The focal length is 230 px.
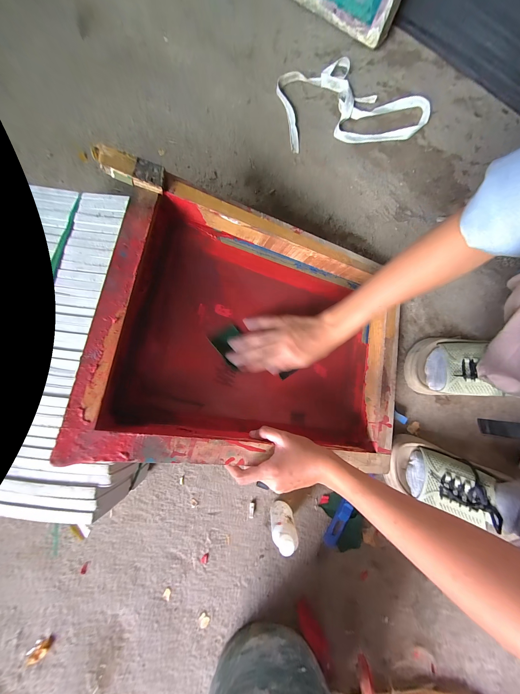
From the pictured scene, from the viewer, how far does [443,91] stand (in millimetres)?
568

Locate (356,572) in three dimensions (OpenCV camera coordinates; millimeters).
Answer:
(159, 370, 376)

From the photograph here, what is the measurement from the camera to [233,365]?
1.133 ft

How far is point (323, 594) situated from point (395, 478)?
8.69 inches

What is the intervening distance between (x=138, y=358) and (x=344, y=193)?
1.769 feet

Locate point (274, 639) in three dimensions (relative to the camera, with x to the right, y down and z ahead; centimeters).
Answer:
(2.0, 41.1, 32.2)

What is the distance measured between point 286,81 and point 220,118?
0.195 m

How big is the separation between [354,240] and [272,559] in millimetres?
609

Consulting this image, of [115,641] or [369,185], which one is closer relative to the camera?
[115,641]

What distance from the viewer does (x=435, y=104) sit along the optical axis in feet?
1.810

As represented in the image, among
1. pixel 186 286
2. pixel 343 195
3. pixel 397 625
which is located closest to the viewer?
pixel 186 286

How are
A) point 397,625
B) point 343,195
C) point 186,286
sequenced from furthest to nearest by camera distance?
point 343,195
point 397,625
point 186,286

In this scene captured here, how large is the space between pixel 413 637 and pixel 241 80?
118.0 centimetres

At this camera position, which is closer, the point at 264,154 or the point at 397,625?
the point at 397,625

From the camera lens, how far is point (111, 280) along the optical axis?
0.265 metres

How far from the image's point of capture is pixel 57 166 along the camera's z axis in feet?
1.661

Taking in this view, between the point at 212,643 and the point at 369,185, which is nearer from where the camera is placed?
the point at 212,643

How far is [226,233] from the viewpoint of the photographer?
0.360 m

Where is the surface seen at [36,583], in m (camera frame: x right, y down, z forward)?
(-0.353, 0.375, 0.362)

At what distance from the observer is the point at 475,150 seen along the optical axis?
51.9 cm

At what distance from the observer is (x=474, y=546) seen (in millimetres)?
171

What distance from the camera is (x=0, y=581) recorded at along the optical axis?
362 mm

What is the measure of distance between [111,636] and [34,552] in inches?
7.05
